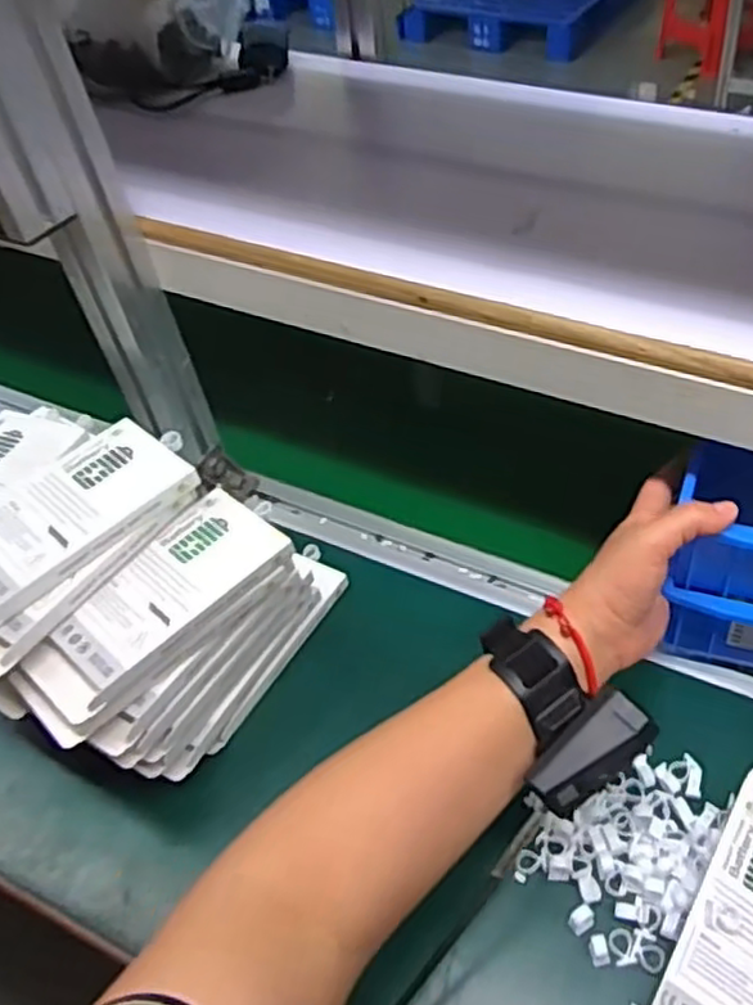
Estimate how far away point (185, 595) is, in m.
0.48
